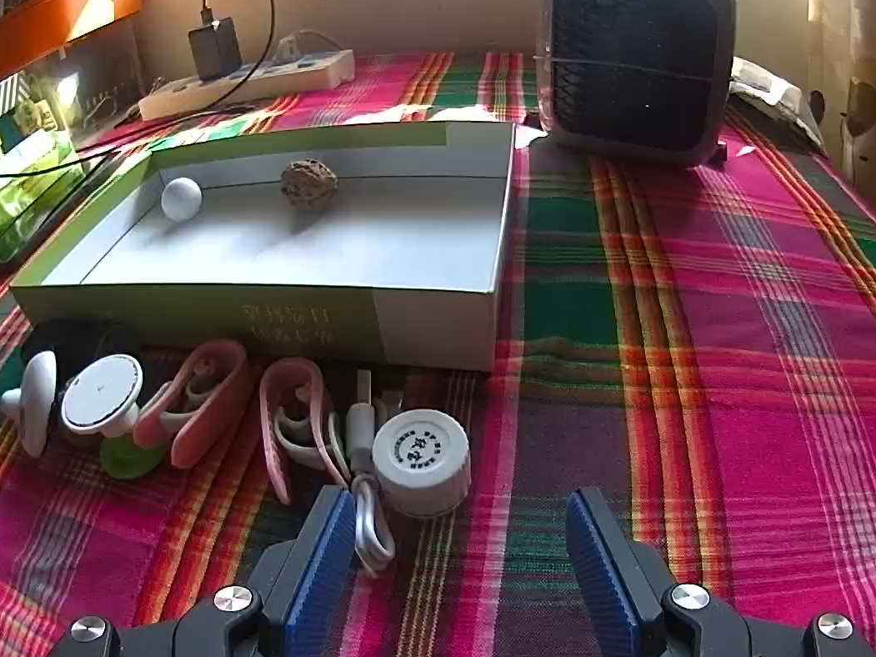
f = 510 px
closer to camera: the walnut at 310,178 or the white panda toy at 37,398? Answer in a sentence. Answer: Between the walnut at 310,178 and the white panda toy at 37,398, the one that comes first in depth is the white panda toy.
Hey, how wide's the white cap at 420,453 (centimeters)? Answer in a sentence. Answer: The width of the white cap at 420,453 is 2.6 centimeters.
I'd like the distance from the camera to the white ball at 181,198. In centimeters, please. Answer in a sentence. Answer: From where the picture was taken, the white ball at 181,198 is about 25.7 centimeters away.
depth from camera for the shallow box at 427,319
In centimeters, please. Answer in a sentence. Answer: The distance from the camera to the shallow box at 427,319 is 16.1 centimeters.
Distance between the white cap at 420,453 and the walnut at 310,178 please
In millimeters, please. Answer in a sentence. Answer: Measured in 3D, the distance from the white cap at 420,453 to the walnut at 310,178 is 169 millimeters.
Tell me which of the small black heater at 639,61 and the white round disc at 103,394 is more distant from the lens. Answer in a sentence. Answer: Comparing the white round disc at 103,394 and the small black heater at 639,61, the more distant object is the small black heater.
